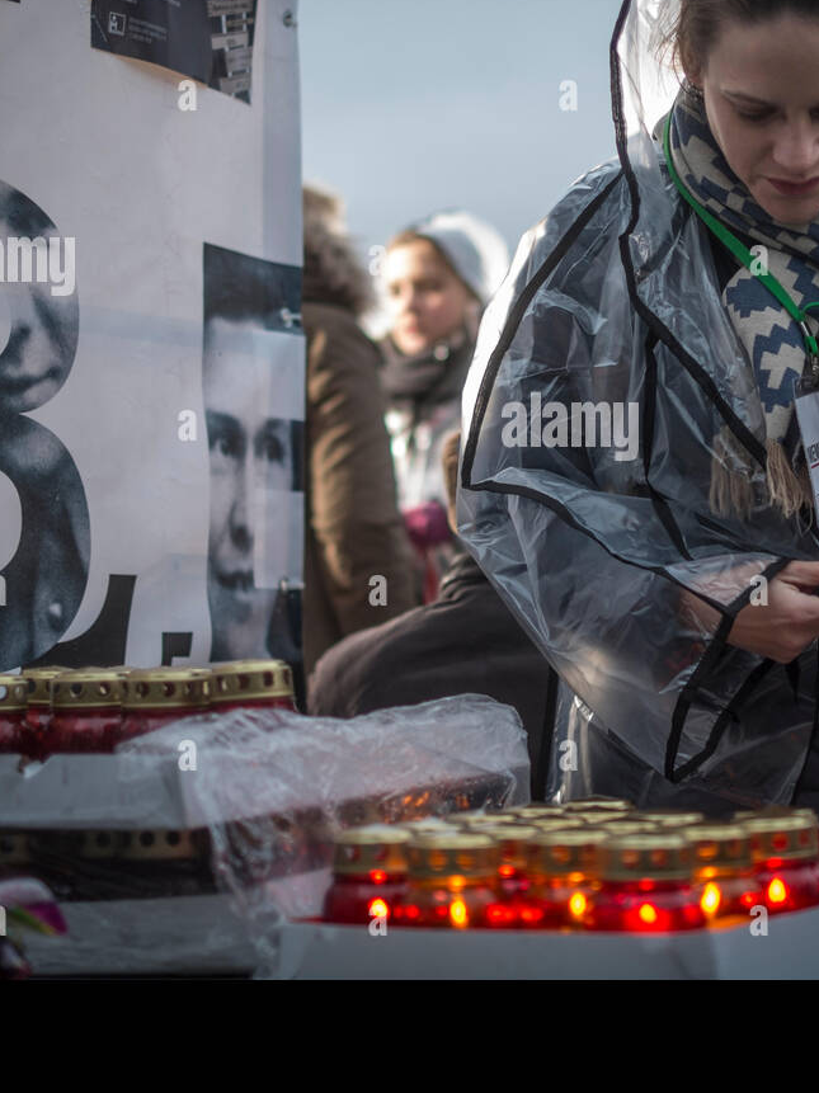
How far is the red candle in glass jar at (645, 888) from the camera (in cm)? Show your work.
Endpoints: (586, 913), (704, 913)
True size ≈ 7.5 cm
Size in pixels = 704 - 586 = 118 px
Focal length ≈ 1510 px
Depth = focal length · true size / size in pixels = 1510 · 7.5 / 118 = 96.0 cm
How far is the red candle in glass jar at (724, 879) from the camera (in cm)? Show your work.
Endpoints: (714, 822), (737, 921)
True size ≈ 6.6 cm
Size in pixels = √((737 - 714)² + (921 - 822)²) = 102 px
Depth = focal length · true size / size in pixels = 1510 · 6.6 / 102 = 97.7 cm
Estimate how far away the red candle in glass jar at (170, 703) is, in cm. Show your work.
Endpoints: (122, 704), (210, 704)
True size ≈ 7.3 cm
Size in pixels = 210 - 122 = 88 px
Depth = focal length · true size / size in pixels = 1510 · 7.3 / 88 = 125.3 cm
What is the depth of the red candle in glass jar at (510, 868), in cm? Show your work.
Endpoints: (504, 816), (510, 929)
True size ≈ 7.5 cm
Size in pixels = √((510 - 504)² + (929 - 816)²) = 113 px
Depth = focal length · true size / size in pixels = 1510 · 7.5 / 113 = 100.2 cm
